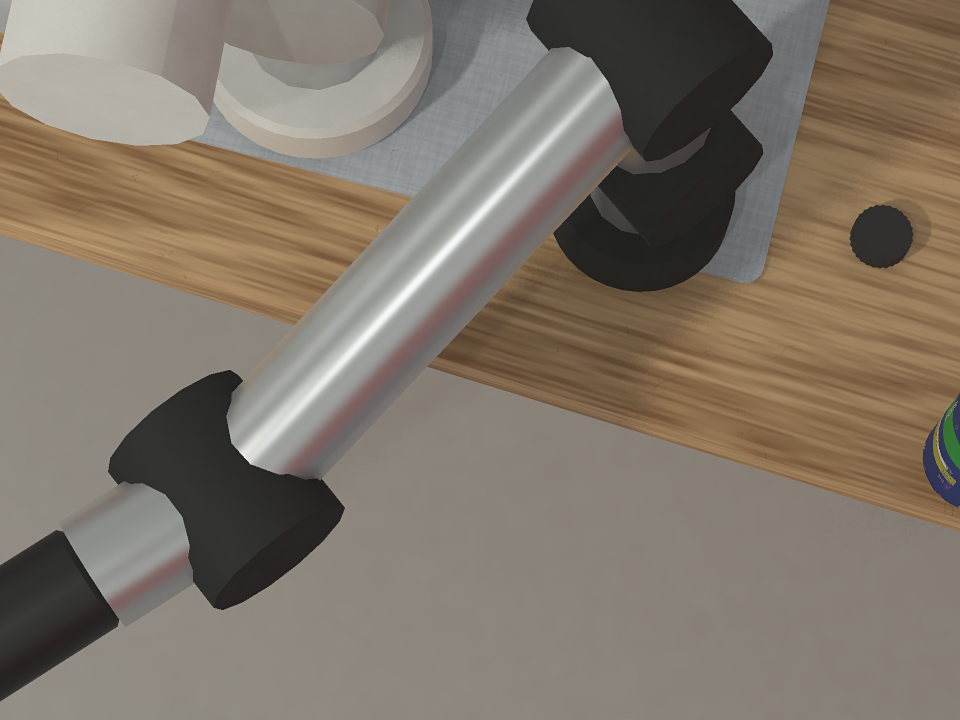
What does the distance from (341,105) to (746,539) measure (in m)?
0.898

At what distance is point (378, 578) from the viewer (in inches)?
79.64

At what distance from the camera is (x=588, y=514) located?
80.43 inches

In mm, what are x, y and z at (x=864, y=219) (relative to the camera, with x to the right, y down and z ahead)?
(202, -74, 1257)

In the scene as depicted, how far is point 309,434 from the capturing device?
1.041m

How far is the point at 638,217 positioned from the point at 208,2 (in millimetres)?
245

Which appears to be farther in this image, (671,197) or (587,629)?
(587,629)

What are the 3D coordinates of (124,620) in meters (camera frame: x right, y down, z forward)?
(-0.156, 0.115, 1.052)

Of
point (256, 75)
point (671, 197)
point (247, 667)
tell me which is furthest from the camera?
point (247, 667)

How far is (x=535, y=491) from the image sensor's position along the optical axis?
2.048 m

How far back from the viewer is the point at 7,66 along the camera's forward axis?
40.03 inches

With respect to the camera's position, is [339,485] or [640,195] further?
[339,485]

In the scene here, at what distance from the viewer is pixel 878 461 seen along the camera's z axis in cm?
122.9

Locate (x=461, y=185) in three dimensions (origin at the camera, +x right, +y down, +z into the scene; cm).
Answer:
(-0.8, -7.5, 102.6)

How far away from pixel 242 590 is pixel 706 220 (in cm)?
32.4

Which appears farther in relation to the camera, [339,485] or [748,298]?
[339,485]

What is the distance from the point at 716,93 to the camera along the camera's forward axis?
3.351 ft

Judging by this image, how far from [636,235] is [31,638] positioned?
38.0 cm

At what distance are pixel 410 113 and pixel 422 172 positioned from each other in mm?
33

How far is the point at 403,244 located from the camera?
3.384 ft

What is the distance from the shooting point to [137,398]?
2066 mm

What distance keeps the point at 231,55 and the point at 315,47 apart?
106 millimetres

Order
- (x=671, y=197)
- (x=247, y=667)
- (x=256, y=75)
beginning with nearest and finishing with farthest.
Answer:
1. (x=671, y=197)
2. (x=256, y=75)
3. (x=247, y=667)
